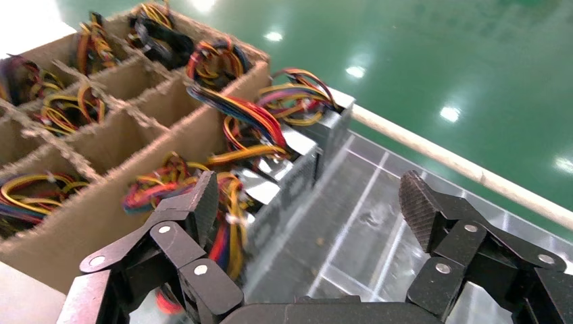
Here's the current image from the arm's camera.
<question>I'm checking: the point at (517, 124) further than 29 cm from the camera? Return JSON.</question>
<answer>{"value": true}</answer>
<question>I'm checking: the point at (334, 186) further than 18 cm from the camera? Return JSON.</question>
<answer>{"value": true}</answer>
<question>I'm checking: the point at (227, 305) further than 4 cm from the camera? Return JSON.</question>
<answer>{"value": true}</answer>
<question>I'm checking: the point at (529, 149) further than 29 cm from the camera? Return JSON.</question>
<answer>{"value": true}</answer>
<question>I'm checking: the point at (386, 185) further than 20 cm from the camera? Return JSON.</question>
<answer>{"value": true}</answer>
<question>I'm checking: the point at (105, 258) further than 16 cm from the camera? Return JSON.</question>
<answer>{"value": false}</answer>
